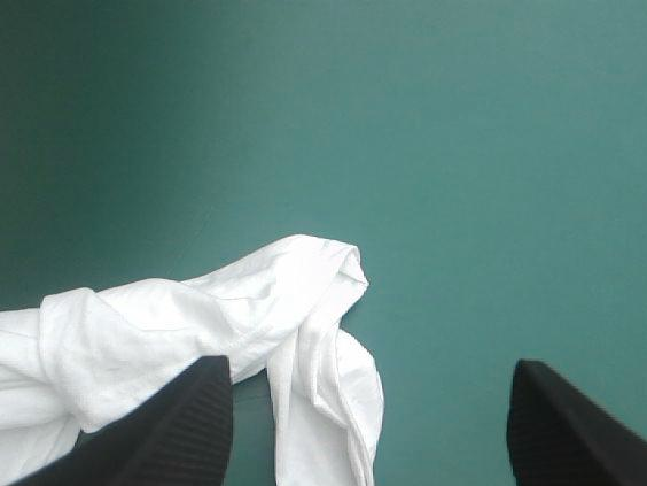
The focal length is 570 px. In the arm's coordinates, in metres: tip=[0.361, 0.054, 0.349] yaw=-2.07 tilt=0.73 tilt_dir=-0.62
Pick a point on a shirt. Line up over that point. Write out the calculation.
Shirt: at (172, 323)
Going straight down, the gripper lands at: (318, 442)
Offset right in the picture ≈ -0.092 m
Offset up in the picture ≈ 0.063 m
Picture right, in the arm's axes = (cos(yaw), sin(yaw)) = (cos(-2.07), sin(-2.07)) = (-0.479, -0.878)
Picture up, in the arm's axes = (-sin(yaw), cos(yaw)) = (0.878, -0.479)
Move = offset right × picture right + offset up × picture up = -0.092 × (-0.479, -0.878) + 0.063 × (0.878, -0.479) = (0.099, 0.051) m
Target = tip + move = (0.361, 0.054) + (0.099, 0.051) = (0.460, 0.105) m
Length of the move = √(0.099² + 0.051²) = 0.111 m
Lined up before moving (within 0.02 m)? 0.111 ≥ 0.02, so no
